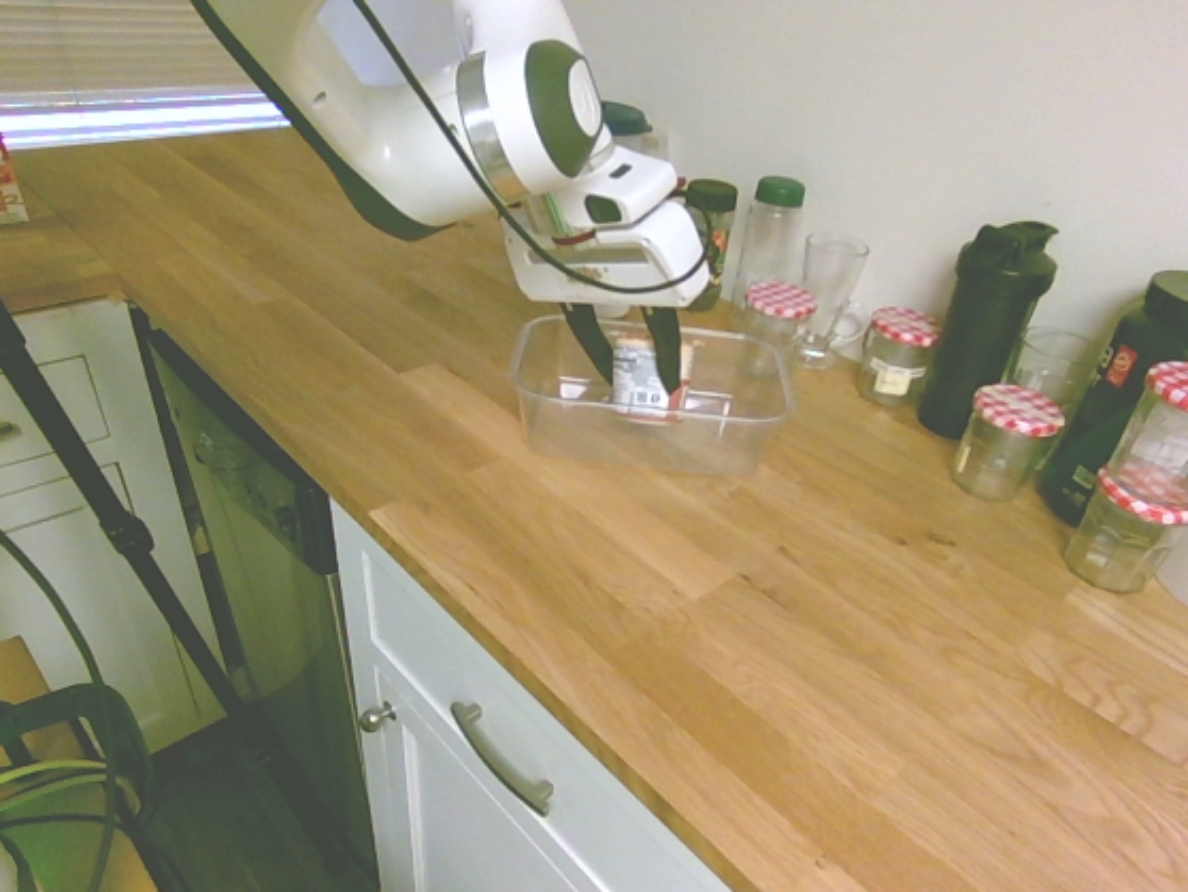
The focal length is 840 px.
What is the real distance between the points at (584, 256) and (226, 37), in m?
0.327
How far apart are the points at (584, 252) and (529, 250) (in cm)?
6.8
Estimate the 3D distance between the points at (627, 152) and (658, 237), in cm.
8.3
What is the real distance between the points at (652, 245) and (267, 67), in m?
0.288
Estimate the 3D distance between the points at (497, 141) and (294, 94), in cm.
12.1
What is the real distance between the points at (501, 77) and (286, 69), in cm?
12.9
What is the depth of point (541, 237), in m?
0.720
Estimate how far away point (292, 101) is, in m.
0.482
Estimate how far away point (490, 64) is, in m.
0.524
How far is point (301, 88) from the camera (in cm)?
47.4
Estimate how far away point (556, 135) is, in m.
0.533
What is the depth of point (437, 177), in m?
0.554
